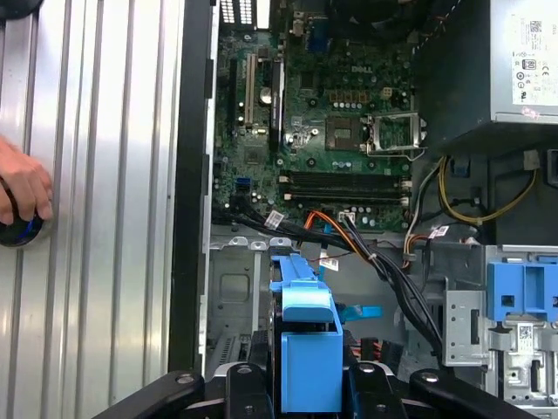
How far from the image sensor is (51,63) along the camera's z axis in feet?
1.43

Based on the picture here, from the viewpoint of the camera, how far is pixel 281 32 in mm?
419

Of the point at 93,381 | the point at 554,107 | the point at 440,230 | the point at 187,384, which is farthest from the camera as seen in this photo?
the point at 93,381

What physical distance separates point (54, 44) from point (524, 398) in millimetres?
629

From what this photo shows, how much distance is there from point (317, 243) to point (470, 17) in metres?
0.26

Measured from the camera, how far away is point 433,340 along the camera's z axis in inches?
12.26

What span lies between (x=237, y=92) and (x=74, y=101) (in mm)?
209

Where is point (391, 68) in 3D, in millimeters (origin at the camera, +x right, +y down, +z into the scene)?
(144, -183, 435)

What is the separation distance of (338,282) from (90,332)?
0.31m

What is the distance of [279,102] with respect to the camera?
14.00 inches

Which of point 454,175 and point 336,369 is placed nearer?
point 336,369

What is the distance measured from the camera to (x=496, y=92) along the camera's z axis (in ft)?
0.96

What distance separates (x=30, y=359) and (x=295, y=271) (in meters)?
0.42

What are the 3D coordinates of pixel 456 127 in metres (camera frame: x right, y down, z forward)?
(0.180, -0.085, 0.344)

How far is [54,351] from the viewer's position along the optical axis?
41.5cm

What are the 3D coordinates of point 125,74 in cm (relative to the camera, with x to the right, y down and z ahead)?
(-19.4, -17.7, 43.9)

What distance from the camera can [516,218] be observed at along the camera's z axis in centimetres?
38.2

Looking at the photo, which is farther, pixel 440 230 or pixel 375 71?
pixel 375 71

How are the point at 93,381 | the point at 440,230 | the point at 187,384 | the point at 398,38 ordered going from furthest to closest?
the point at 93,381 → the point at 398,38 → the point at 440,230 → the point at 187,384

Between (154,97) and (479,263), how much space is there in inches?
15.99

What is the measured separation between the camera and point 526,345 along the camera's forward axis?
27.8 centimetres

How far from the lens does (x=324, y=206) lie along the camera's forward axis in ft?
1.35

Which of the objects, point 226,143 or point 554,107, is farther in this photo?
point 226,143
